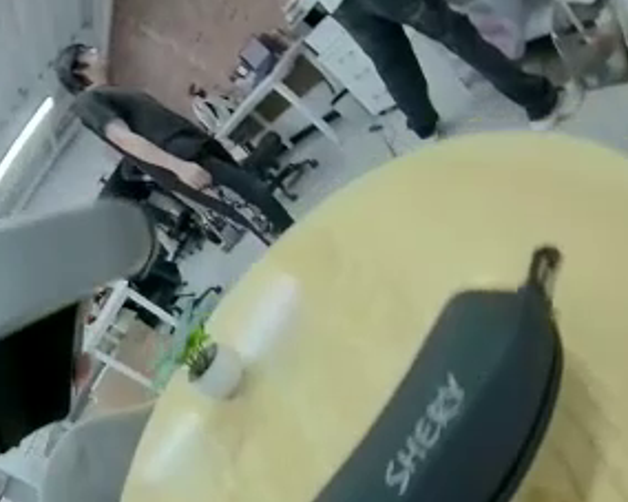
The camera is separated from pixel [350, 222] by 40.8 centimetres.
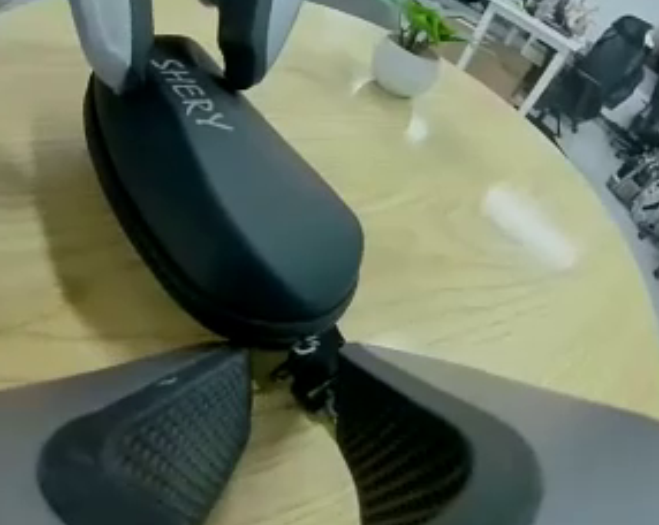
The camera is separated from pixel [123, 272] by 12.1 centimetres.
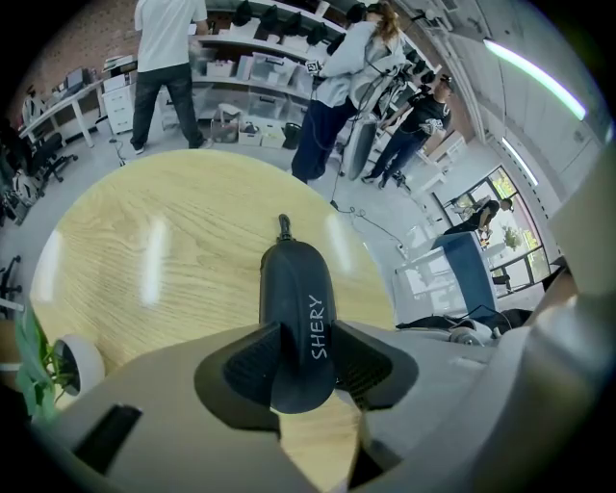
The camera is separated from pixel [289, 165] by 139.6 centimetres.
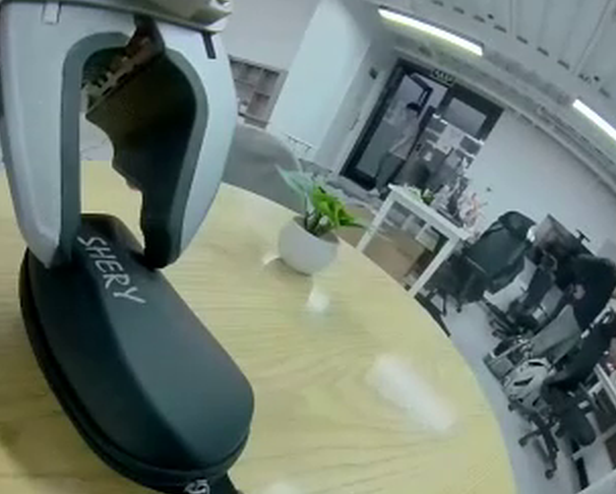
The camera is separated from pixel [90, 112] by 15.6 centimetres.
